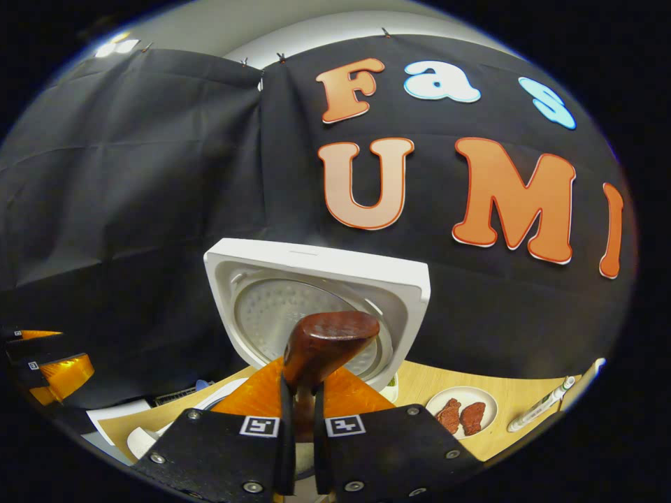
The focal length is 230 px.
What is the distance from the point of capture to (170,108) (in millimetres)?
482

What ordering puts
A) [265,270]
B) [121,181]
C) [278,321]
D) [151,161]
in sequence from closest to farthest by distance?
[265,270]
[278,321]
[121,181]
[151,161]

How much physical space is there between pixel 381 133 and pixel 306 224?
431 mm

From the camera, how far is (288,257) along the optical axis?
0.606 ft

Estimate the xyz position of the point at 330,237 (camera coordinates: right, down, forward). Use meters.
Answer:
(-0.014, -0.053, 0.725)

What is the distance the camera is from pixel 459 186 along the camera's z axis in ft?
1.573

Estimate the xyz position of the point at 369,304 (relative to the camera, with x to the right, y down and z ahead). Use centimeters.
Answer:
(2.8, 4.7, 17.1)

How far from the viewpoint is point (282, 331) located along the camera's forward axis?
22.2 cm

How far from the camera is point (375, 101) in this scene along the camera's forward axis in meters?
0.520

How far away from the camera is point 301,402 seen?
8.6cm

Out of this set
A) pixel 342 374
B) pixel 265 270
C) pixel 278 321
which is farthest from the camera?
pixel 278 321

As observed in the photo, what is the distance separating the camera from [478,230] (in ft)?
1.555

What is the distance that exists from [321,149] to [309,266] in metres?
0.625

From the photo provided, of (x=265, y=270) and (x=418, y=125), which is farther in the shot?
(x=418, y=125)

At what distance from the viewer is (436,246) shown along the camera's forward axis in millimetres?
543

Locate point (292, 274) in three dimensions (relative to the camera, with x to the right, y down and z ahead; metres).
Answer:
(-0.035, 0.022, 0.182)

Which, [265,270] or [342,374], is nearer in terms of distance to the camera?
[342,374]

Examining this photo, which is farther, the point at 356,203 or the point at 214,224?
the point at 214,224

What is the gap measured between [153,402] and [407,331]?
3.736ft

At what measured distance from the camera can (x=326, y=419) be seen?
6.4cm

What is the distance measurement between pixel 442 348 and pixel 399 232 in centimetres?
40.9

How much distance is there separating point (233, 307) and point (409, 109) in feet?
2.201

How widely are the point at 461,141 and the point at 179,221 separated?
93.3 centimetres
